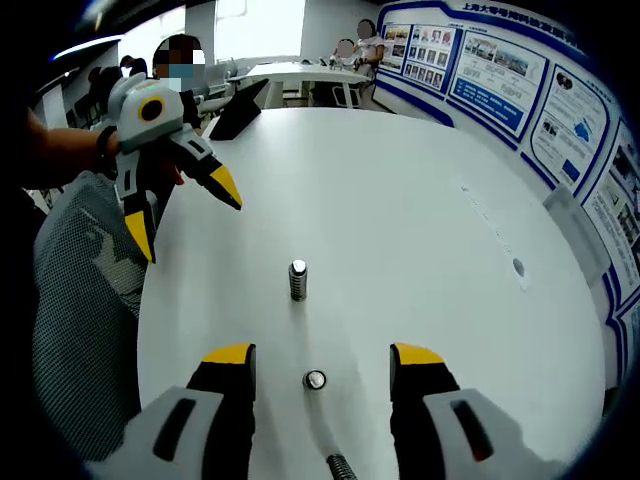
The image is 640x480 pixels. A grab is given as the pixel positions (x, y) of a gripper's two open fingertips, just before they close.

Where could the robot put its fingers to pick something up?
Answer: [[272, 290], [324, 276]]

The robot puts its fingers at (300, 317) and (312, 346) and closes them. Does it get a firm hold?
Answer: No

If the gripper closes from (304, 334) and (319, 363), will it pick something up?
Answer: No

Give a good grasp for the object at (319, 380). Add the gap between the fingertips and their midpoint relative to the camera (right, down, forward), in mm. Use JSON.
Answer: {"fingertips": [[311, 359], [317, 400]], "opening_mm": 36, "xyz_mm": [-8, 104, 140]}

